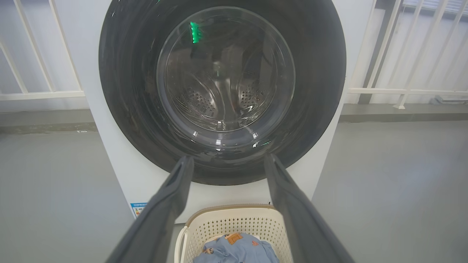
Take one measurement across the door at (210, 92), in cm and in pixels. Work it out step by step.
Actual size: about 46.3 cm
Edge pixels: (104, 92), (341, 92)
Size in the image = 341 - 104 = 237 px
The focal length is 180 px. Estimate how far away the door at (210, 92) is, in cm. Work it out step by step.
Depth = focal length * actual size / size in the image = 180 * 46.3 / 237 = 35.2 cm
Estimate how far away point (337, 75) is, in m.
0.351
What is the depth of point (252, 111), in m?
0.470
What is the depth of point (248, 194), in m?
0.546
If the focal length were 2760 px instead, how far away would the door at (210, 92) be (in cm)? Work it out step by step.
Depth = focal length * actual size / size in the image = 2760 * 46.3 / 237 = 539.2 cm
